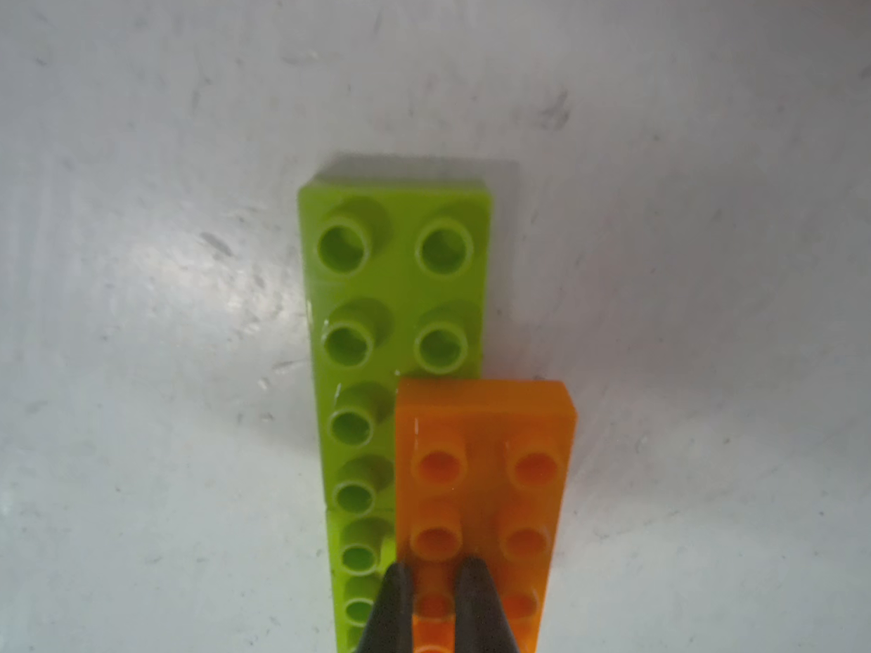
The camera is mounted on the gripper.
**Question:** the 3d offset from hand to the lime green strip seen at (395, 280) in hand frame
Answer in cm. No need to be exact. Just the number. Use signs: + is left and up and forward.
**Answer:** (0, 6, 1)

**Question:** gripper to the orange plate seen at (484, 476): go left or go right?
**Answer:** right

**Question:** From where this photo was taken, how far away is the orange plate seen at (484, 476) (cm)? No need to be exact. Just the number.
**Answer:** 8

**Question:** From what the wrist cam shows, up or down to be dead-on the orange plate seen at (484, 476)?
**Answer:** up

